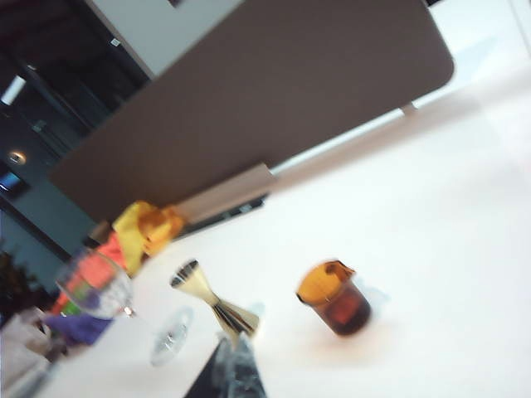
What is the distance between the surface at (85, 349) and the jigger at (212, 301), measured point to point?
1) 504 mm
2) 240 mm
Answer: 1
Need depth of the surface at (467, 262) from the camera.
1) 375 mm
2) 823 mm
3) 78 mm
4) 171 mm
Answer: 1
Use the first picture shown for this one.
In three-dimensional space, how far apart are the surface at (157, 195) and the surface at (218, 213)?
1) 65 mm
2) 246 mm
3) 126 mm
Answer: 2
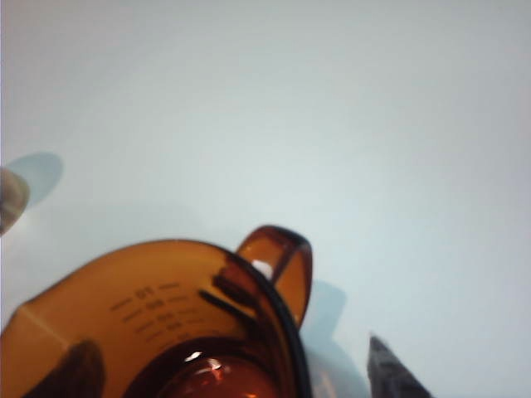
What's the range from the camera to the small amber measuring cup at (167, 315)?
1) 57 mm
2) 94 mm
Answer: 2
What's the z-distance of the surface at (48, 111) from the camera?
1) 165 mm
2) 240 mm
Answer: 2
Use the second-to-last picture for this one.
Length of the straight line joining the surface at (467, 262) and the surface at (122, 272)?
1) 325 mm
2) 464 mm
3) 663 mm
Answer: 2
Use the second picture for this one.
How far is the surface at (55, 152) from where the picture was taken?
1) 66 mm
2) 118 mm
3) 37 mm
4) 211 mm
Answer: 4
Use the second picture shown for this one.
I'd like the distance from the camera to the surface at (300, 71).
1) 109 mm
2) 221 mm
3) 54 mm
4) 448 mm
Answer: 2
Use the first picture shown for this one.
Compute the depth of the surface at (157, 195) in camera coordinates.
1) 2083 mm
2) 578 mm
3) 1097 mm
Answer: 3
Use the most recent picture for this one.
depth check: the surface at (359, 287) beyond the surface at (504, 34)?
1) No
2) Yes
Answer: 1
